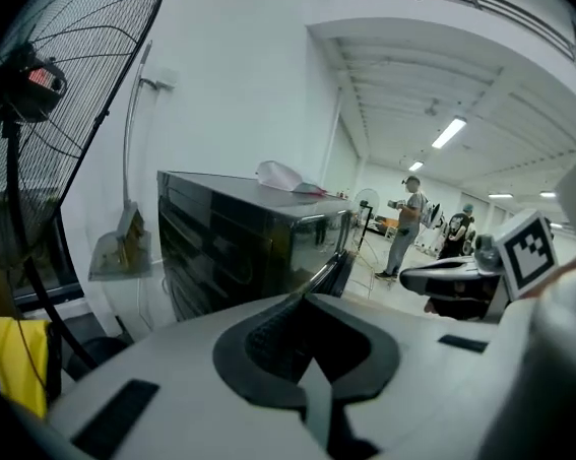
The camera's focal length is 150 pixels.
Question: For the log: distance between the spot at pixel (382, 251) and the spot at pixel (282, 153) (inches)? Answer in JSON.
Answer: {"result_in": 141.1}

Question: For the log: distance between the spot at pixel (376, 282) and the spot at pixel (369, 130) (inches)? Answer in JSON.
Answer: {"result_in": 143.1}

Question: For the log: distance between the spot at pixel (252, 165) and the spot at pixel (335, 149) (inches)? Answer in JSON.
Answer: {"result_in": 90.8}

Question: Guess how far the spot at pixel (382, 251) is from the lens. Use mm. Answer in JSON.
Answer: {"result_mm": 3530}

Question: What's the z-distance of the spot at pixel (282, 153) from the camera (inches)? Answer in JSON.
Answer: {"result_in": 48.8}

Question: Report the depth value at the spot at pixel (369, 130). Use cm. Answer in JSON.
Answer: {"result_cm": 316.9}

